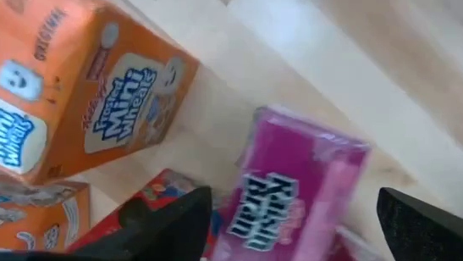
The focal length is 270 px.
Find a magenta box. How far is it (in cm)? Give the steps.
Position in the image: (302, 166)
Edge pixels: (234, 189), (335, 225)
Span in pixels = √((335 − 234)² + (225 − 189)²) = 107 px
True span ≈ 4.1 cm
Distance from the camera = focal length × true span ÷ span in pixels = 270 × 4.1 ÷ 107 = 10.3 cm
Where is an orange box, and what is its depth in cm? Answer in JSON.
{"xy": [95, 78], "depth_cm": 10.1}
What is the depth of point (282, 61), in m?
0.203
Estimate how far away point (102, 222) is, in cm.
13.2
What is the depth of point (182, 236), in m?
0.077
